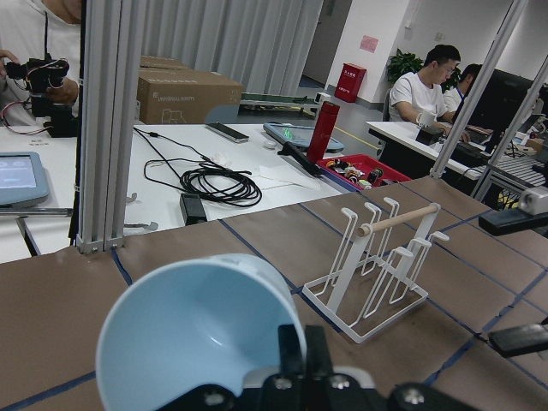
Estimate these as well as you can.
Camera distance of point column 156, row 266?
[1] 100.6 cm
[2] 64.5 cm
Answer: 2
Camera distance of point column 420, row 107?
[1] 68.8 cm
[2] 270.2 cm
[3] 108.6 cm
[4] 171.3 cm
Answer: 2
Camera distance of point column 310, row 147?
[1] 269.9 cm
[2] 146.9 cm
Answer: 2
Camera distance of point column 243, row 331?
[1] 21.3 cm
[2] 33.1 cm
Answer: 1
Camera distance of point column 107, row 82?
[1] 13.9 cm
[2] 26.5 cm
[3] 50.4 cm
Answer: 3
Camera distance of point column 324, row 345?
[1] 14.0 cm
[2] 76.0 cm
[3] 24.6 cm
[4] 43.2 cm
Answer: 1
